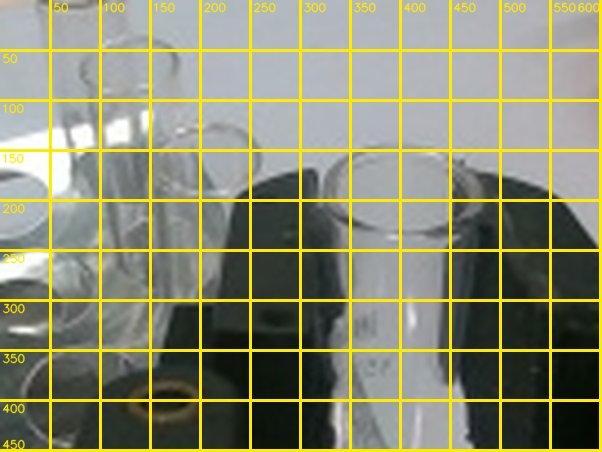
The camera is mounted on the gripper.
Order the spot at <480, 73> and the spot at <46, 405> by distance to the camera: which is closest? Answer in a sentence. The nearer one is the spot at <46, 405>.
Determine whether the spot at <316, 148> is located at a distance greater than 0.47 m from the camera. no
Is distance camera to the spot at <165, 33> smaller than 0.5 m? yes
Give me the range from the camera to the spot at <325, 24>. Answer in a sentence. That's 0.360 m.
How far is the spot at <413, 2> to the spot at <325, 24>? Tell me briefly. Close to 0.041 m.
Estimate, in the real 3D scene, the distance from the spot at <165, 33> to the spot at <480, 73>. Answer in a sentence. My estimate is 0.114 m.
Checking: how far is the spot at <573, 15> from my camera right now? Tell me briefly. Somewhere near 0.381 m.
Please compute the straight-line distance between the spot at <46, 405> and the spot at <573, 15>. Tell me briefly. About 0.298 m.
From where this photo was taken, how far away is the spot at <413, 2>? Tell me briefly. 0.378 m or so.
